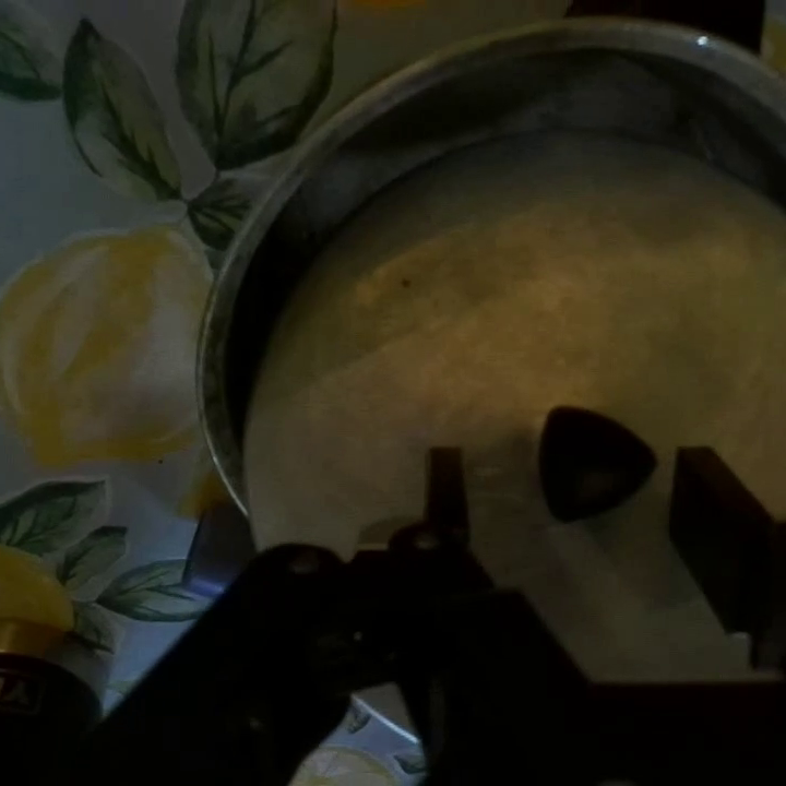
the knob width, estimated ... 0.02 m
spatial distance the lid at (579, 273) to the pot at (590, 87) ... 0.04 m
